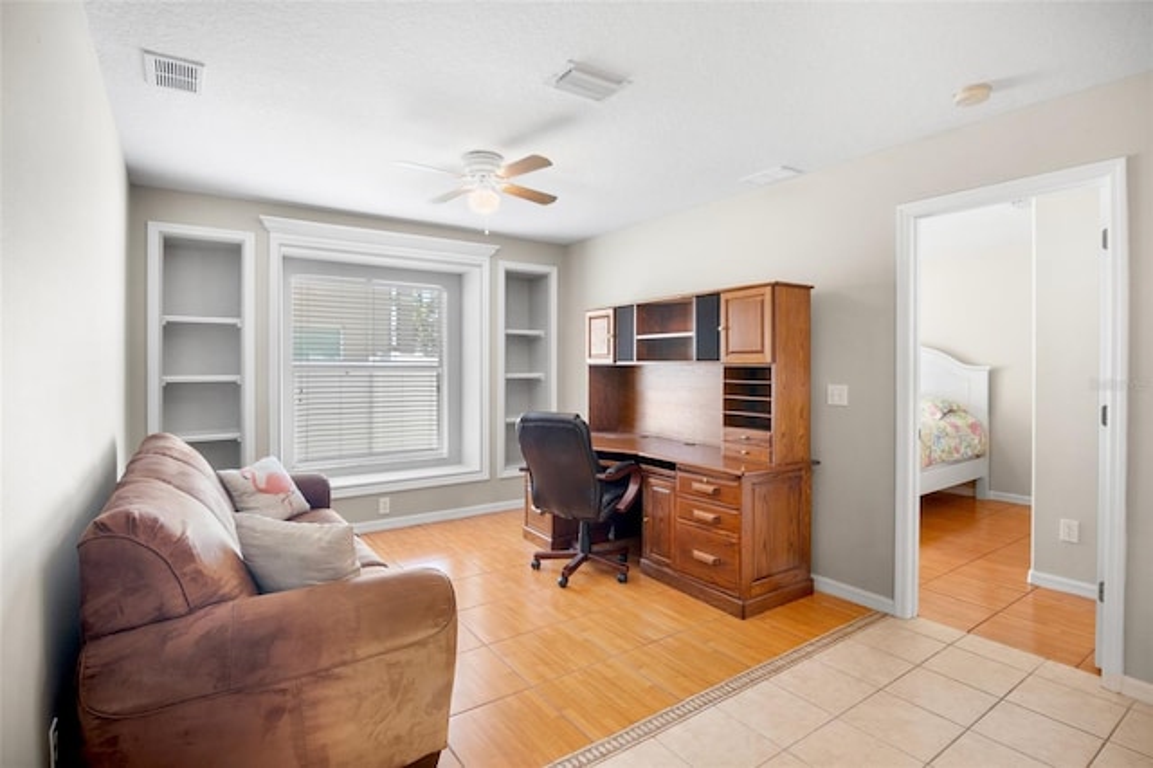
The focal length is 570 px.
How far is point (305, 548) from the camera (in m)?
1.722
